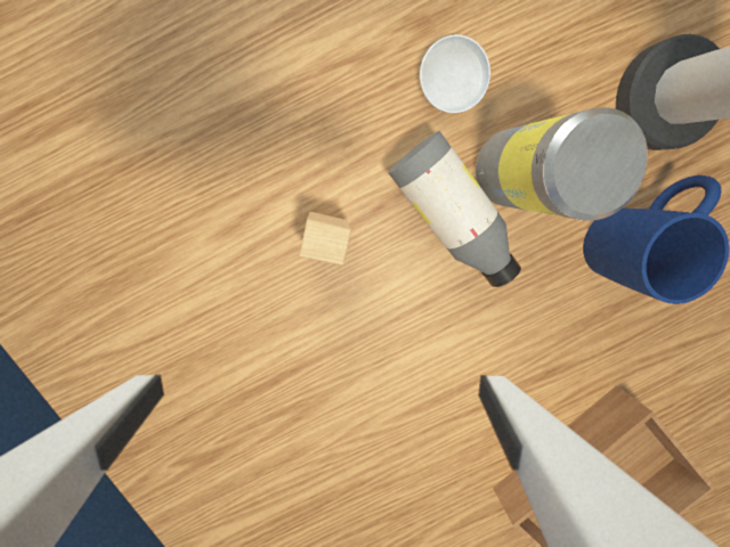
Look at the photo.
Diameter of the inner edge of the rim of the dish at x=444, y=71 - 5 centimeters
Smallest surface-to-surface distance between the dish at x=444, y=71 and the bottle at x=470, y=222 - 2 centimeters
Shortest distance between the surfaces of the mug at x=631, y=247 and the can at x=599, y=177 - 6 centimeters
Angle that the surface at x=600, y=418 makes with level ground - 90°
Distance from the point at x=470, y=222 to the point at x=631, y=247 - 13 centimeters
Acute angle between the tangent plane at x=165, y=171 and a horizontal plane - 0°
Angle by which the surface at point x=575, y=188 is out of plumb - 90°
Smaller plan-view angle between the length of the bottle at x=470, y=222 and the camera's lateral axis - 51°
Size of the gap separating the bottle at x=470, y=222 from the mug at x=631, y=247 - 7 centimeters
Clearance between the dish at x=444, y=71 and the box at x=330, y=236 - 12 centimeters
